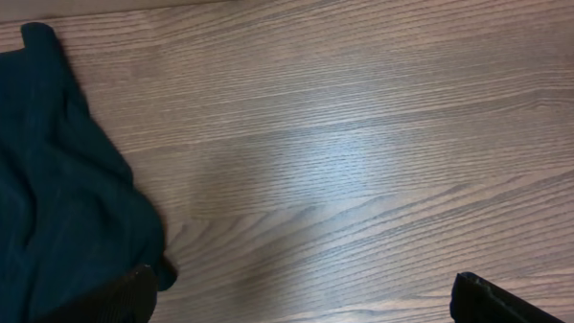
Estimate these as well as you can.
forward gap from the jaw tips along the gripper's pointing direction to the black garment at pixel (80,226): 19 centimeters
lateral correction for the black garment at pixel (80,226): Left
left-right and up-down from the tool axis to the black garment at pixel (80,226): Left 23 centimeters; down 11 centimeters
